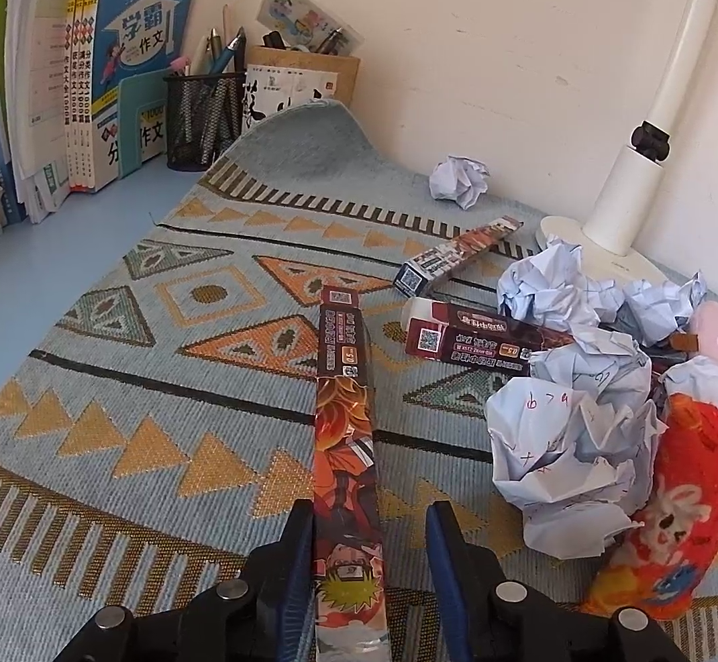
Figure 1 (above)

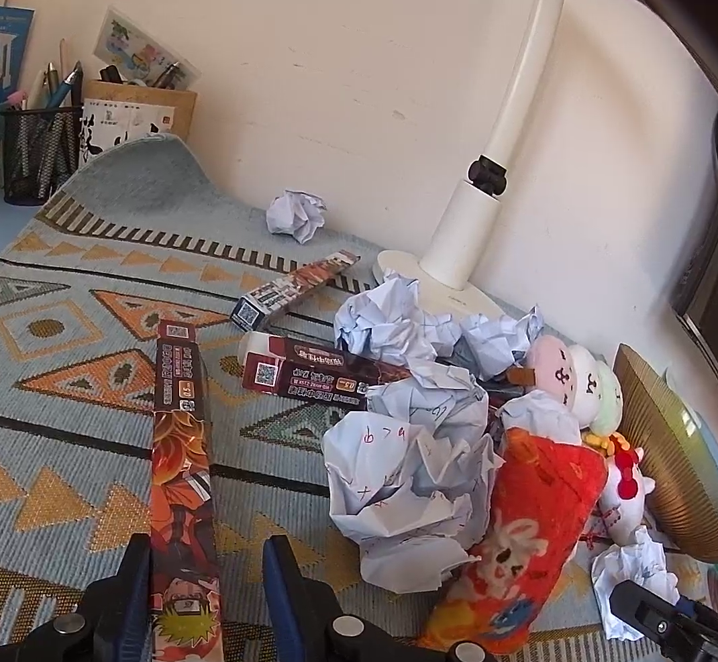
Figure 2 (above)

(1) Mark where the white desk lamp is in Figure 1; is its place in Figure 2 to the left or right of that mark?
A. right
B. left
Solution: B.
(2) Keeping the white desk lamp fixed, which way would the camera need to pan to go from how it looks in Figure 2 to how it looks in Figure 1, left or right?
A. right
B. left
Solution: B.
